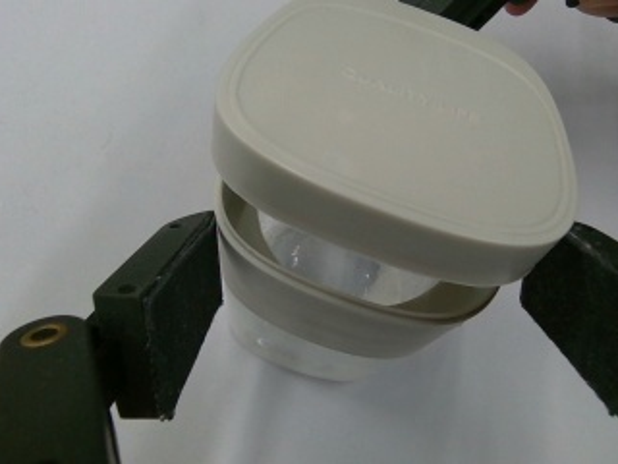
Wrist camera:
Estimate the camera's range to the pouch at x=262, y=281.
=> pouch not visible
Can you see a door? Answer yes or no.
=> no
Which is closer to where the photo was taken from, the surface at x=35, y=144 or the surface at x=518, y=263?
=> the surface at x=518, y=263
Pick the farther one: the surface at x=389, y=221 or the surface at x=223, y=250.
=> the surface at x=223, y=250
